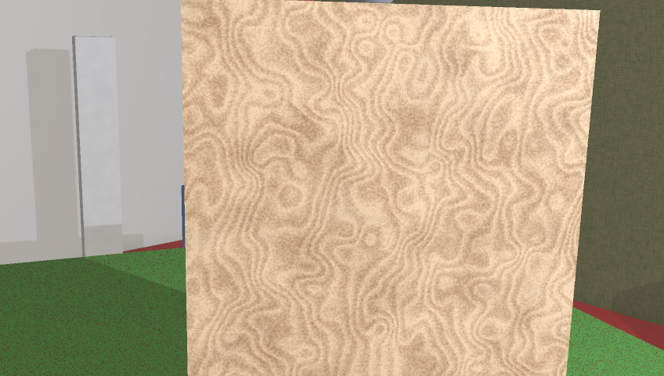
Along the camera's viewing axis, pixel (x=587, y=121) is 57.7 cm out.
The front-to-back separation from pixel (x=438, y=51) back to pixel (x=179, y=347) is 42.7 cm.
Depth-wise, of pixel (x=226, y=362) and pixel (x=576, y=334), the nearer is pixel (x=226, y=362).
